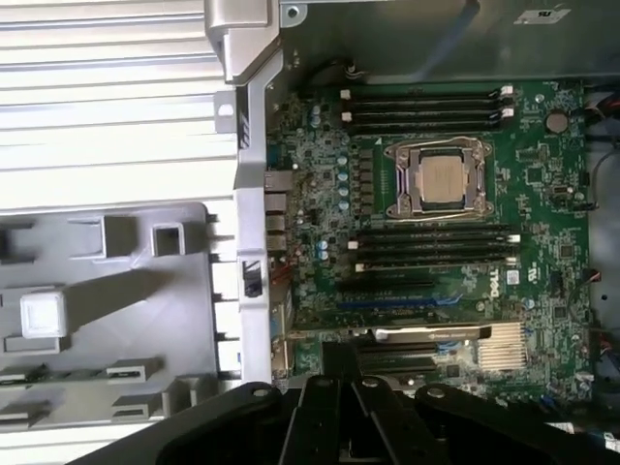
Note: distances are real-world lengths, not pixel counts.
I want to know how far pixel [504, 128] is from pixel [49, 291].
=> 39.1cm.
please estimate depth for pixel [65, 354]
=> 37.1cm.
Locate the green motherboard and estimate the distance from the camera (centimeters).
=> [542, 194], 35.9cm
